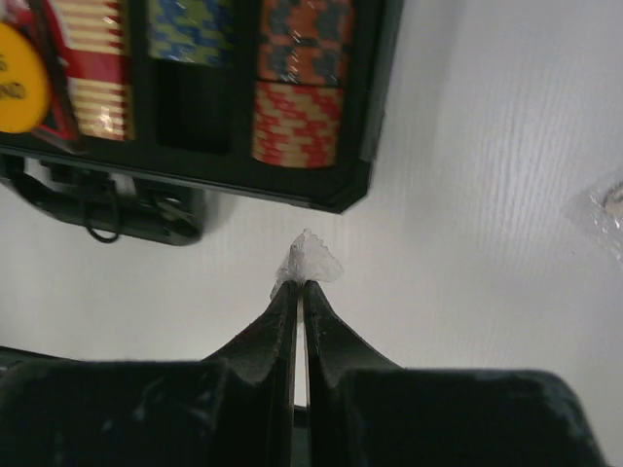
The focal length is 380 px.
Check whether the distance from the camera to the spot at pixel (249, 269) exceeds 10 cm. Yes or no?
Yes.

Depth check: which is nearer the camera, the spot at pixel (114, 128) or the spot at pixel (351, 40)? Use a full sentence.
Of the spot at pixel (114, 128) and the spot at pixel (351, 40), the camera is closer to the spot at pixel (351, 40).

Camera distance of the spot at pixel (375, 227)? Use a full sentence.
The distance between the lens and the spot at pixel (375, 227) is 23.3 cm.

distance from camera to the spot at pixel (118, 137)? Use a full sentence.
The z-distance from the camera to the spot at pixel (118, 137) is 18.7 cm.

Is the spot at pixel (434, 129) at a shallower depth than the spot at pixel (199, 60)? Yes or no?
No.

